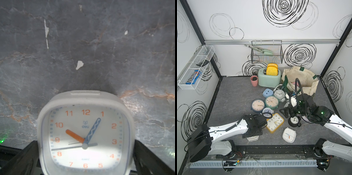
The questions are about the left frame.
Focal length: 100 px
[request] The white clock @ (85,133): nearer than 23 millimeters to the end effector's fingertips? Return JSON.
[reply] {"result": true}
